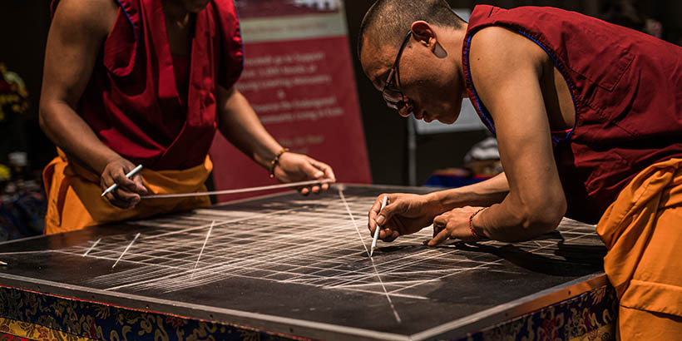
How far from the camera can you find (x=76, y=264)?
191 centimetres

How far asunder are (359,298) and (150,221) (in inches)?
54.0

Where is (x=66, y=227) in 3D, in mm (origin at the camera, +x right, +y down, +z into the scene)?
(-963, 200, 2564)

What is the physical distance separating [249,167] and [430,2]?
3.27m

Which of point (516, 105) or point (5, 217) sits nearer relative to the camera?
point (516, 105)

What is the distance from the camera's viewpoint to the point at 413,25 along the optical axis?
1703mm

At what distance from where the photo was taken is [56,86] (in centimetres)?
240

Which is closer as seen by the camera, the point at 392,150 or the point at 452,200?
the point at 452,200

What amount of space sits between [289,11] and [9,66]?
2.05m

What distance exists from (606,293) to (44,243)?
5.38ft

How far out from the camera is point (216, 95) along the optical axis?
286 centimetres

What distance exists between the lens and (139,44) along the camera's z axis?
8.08ft

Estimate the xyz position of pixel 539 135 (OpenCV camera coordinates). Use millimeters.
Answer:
(402, -70, 1479)

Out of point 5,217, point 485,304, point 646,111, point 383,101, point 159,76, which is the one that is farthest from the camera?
point 383,101

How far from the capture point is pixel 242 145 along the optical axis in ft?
9.68

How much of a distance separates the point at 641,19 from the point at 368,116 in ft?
8.87

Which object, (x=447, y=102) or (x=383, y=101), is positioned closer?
(x=447, y=102)

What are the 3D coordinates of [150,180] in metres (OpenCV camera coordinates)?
(-0.66, 0.04, 2.54)

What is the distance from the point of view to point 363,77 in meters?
6.75

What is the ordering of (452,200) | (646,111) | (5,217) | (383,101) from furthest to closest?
(383,101) > (5,217) > (452,200) > (646,111)

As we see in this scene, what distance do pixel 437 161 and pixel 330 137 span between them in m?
2.18

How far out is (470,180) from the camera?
4.07m

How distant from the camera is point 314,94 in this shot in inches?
210
